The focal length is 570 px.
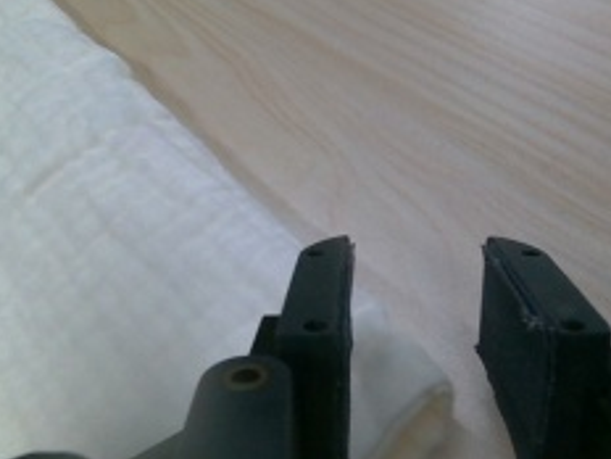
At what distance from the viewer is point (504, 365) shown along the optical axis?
0.280 ft

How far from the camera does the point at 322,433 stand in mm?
72

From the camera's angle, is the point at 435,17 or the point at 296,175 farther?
the point at 435,17

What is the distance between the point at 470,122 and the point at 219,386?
0.117 m

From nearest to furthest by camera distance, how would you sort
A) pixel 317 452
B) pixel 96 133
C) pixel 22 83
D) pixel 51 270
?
pixel 317 452 < pixel 51 270 < pixel 96 133 < pixel 22 83

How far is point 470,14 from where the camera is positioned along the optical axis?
183mm

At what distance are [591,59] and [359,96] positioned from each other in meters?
0.068

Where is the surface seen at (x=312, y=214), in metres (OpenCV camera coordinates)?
(0.002, -0.004, 0.156)

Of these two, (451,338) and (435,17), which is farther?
(435,17)

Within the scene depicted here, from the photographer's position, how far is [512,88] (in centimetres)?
16.1

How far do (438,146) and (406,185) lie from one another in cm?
1.6

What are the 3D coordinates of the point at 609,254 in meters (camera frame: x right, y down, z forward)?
(0.070, 0.006, 0.124)

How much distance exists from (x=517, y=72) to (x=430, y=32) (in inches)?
1.36

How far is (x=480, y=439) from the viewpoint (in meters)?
0.110

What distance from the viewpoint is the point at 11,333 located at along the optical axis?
14.2cm

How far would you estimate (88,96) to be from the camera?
19.7 centimetres

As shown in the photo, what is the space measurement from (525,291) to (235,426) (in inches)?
1.78

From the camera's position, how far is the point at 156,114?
0.610 feet

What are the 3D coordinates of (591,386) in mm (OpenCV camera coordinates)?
(36, 20, 68)

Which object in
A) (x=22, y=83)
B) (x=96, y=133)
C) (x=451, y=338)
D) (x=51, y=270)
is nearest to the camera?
(x=451, y=338)

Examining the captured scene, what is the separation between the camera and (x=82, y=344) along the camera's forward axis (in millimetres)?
129

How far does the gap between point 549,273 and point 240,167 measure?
0.359 feet

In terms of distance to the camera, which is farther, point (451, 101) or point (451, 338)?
point (451, 101)
